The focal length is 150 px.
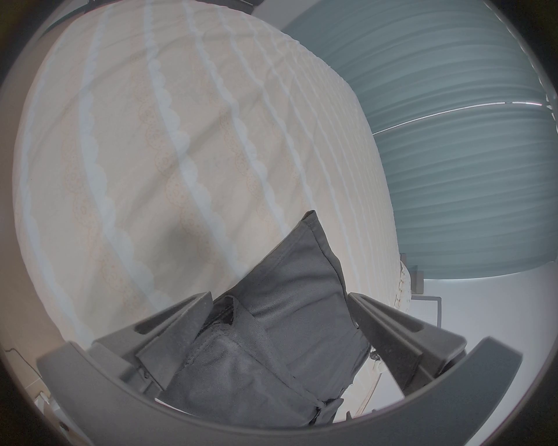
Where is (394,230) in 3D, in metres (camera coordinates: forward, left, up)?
(0.946, -0.854, -0.052)

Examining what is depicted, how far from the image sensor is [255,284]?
15.3 cm

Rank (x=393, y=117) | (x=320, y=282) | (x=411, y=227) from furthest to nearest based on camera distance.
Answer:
(x=411, y=227)
(x=393, y=117)
(x=320, y=282)

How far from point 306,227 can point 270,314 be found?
126 mm

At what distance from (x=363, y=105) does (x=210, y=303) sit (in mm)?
1646

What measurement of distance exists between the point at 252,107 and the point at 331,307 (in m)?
0.346

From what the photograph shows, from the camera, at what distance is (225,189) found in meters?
0.144

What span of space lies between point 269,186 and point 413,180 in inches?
59.52

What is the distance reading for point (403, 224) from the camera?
1.244 m

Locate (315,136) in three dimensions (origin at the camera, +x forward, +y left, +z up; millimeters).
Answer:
(276, -75, 177)

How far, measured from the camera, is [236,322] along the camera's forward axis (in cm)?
13.2

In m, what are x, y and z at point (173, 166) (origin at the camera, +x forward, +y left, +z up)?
(0.109, 0.091, 0.049)

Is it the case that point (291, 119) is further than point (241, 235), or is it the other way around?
point (291, 119)

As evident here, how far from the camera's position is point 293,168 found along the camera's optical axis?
0.714 feet

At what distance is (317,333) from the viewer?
0.703ft

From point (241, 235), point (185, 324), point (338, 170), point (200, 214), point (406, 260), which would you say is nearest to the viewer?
point (185, 324)

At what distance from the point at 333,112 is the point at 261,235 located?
0.451m

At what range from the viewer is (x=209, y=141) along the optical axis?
0.133m

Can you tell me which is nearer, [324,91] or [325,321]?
[325,321]

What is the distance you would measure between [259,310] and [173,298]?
0.290 feet

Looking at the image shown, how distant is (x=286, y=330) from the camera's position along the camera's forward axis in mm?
172

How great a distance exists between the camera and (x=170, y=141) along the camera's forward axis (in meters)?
0.106

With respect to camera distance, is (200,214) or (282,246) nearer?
(200,214)
